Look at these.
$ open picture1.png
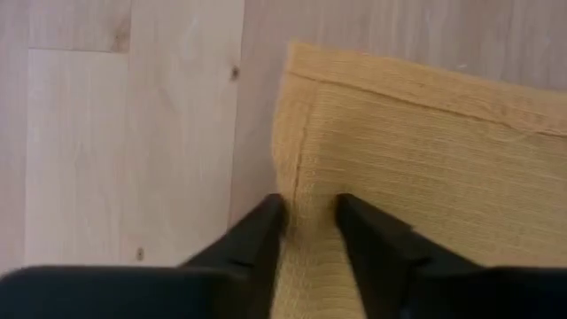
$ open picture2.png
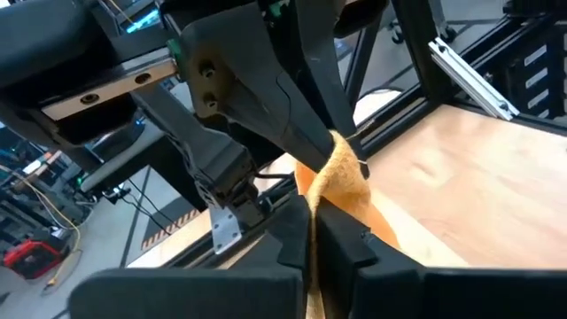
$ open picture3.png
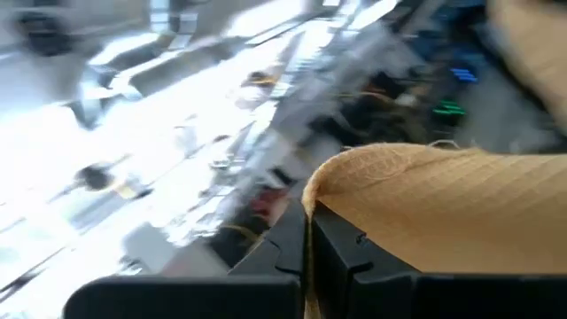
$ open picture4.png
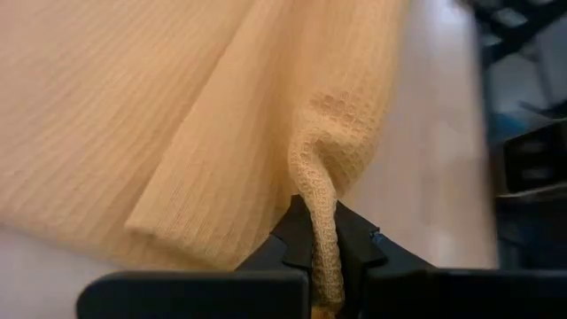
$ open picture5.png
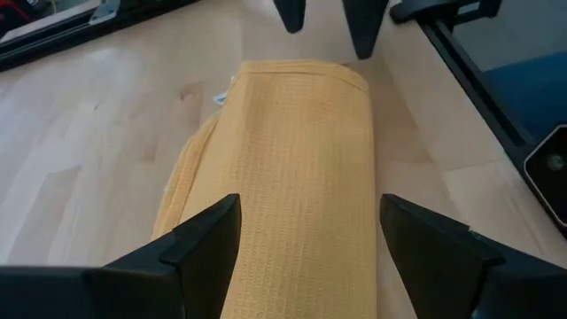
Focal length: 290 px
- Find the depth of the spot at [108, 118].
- About 36.8 cm.
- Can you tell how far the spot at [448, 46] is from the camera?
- 27.7 cm.
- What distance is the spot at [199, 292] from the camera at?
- Estimated at 6.7 cm.
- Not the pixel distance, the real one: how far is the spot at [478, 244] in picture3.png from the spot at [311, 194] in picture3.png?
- That's roughly 7.4 cm.
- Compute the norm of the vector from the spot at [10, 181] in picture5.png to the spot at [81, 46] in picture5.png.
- ~29.4 cm
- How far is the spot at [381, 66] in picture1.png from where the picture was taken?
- Somewhere near 9.4 cm.
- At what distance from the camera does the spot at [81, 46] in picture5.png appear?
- Close to 51.6 cm.
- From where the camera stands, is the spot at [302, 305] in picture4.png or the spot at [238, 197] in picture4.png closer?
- The spot at [302, 305] in picture4.png, I think.
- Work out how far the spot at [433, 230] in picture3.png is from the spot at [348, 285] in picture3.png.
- 6.9 cm or so.
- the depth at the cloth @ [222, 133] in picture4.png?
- Around 12.7 cm.
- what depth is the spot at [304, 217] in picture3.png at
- It's about 8.5 cm away.
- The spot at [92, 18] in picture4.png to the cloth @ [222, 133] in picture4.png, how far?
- It's about 9.7 cm.
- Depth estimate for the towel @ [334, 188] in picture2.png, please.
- About 10.7 cm from the camera.
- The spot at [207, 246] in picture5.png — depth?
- Looks like 7.2 cm.
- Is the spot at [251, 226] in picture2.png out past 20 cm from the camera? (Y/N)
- Y
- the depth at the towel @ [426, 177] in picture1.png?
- About 9.6 cm.
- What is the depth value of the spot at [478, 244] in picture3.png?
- Maybe 11.5 cm.
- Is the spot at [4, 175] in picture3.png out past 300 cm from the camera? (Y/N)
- N
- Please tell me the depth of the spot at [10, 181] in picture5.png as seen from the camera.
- I'd say 34.2 cm.
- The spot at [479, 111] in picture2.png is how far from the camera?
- Approximately 41.5 cm.
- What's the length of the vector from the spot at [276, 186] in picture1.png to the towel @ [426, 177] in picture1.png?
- It's about 5.1 cm.
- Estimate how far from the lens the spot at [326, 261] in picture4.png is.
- It's about 7.4 cm away.
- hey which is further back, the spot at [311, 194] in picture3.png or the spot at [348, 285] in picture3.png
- The spot at [311, 194] in picture3.png is further.
